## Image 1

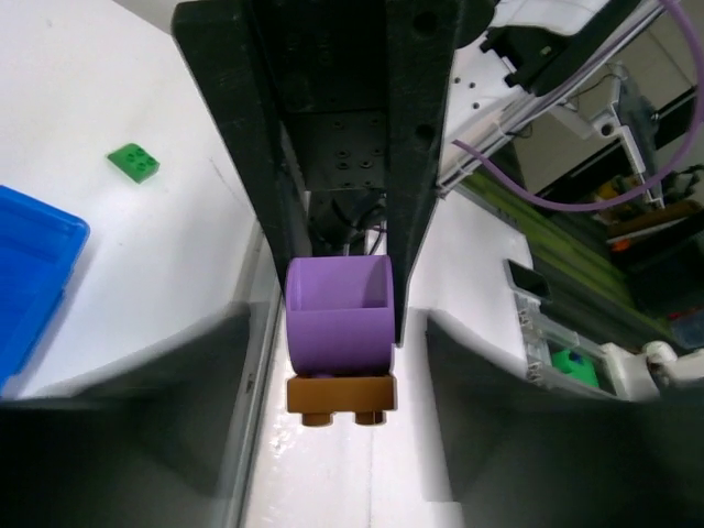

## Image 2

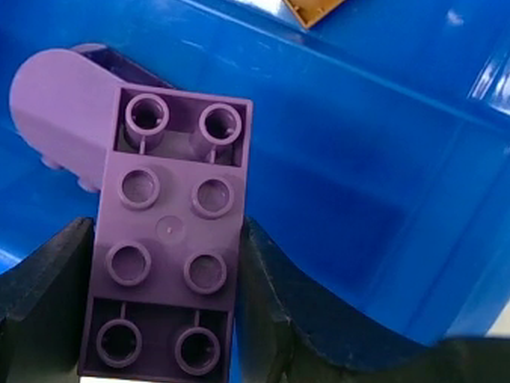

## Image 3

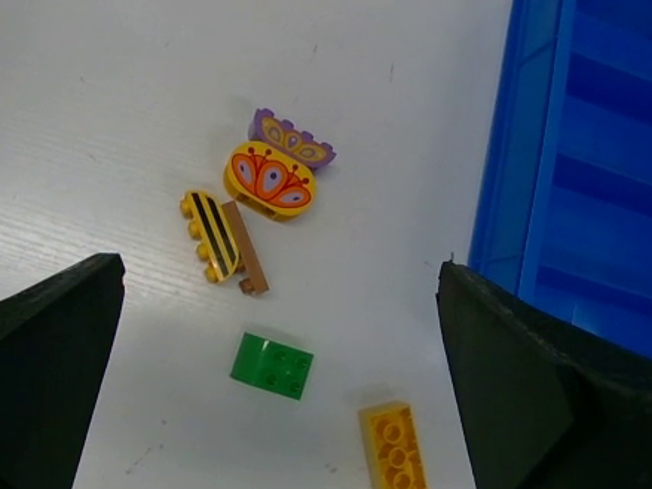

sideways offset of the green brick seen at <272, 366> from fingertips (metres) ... left by 0.013
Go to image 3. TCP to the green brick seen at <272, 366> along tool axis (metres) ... 0.081
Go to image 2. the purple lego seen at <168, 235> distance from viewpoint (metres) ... 0.126
